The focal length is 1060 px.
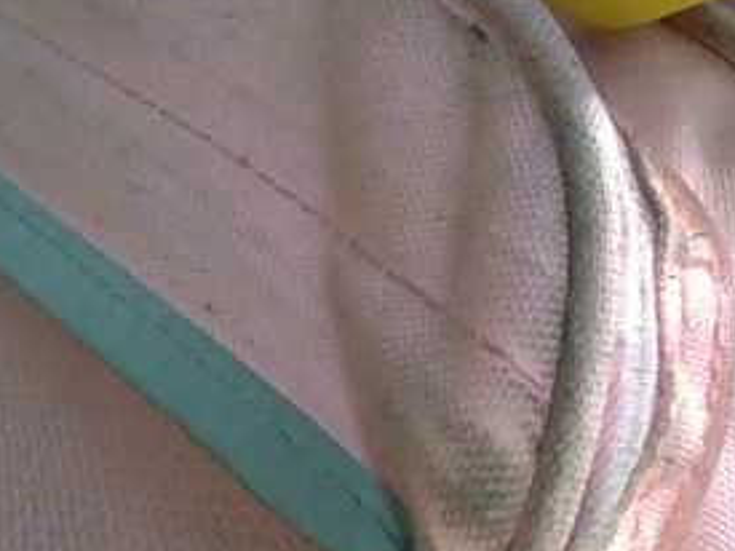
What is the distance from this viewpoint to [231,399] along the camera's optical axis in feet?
0.348

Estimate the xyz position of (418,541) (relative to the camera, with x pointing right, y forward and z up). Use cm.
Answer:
(0.4, 8.9, -2.2)

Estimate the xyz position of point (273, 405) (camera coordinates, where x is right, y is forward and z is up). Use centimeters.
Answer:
(-0.9, 10.3, -1.3)

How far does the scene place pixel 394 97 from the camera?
111 millimetres

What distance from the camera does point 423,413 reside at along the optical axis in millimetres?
92

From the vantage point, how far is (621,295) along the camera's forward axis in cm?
8.9

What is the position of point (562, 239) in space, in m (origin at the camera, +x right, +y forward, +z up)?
(0.017, 0.092, 0.003)

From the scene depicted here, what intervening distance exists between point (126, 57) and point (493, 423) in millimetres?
74

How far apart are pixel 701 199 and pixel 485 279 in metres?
0.039

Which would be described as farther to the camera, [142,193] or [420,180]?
[142,193]

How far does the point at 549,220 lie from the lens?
0.094m

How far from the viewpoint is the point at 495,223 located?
0.315 ft

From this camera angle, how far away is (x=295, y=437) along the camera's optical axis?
0.101 metres

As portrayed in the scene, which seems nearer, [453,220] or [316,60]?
[453,220]

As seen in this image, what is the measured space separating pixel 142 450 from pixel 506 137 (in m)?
0.053

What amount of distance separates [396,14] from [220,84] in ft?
0.076

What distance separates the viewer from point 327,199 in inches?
4.34

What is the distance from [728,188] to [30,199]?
85 mm

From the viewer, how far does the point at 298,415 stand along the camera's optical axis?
0.102m

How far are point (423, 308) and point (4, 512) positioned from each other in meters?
0.059
